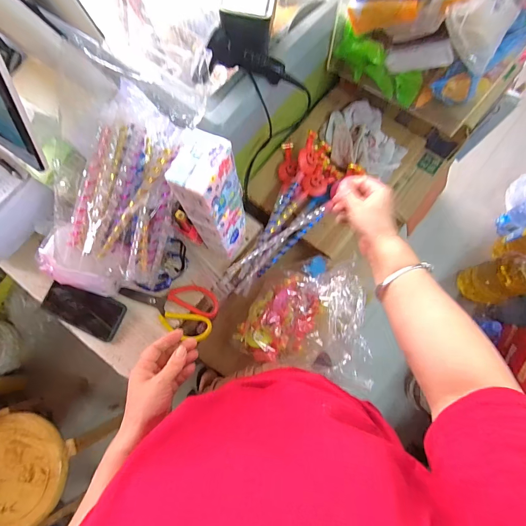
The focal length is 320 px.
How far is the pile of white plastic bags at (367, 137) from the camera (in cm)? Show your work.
Edge pixels: (338, 109), (388, 181)
Real span ≈ 19.8 cm
Span in the image = √((388 − 338)² + (181 − 109)²) = 88 px
Distance from the camera = focal length × real span ÷ span in the image = 320 × 19.8 ÷ 88 = 72.0 cm
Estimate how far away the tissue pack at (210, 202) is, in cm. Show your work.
Edge pixels: (196, 129), (229, 259)
Real span ≈ 20.5 cm
Span in the image = √((229 − 196)² + (259 − 129)²) = 134 px
Distance from the camera = focal length × real span ÷ span in the image = 320 × 20.5 ÷ 134 = 49.0 cm
